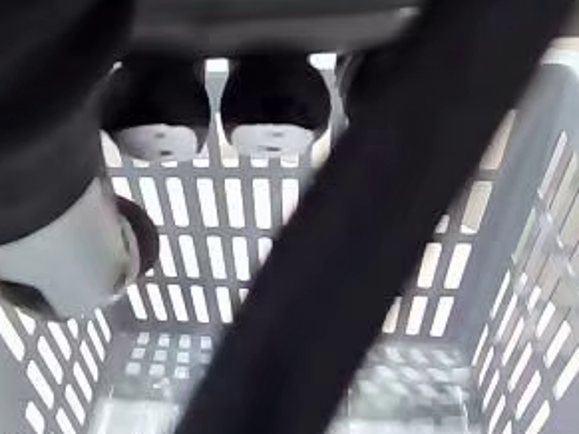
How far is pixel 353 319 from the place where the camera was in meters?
0.064

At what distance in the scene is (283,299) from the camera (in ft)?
0.207

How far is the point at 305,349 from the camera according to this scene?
0.208ft

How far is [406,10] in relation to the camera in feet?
0.355

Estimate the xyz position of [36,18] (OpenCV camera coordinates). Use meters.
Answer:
(-0.030, -0.024, 0.067)

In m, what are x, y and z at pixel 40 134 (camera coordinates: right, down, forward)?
(-0.035, -0.012, 0.081)

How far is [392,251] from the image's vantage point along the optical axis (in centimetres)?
6.5

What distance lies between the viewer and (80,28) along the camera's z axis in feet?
0.245

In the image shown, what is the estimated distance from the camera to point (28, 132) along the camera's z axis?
0.256 feet

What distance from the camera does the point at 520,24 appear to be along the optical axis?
0.065 meters

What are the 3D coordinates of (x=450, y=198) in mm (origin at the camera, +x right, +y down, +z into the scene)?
(16, -2, 66)

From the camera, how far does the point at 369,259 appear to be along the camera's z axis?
0.210ft
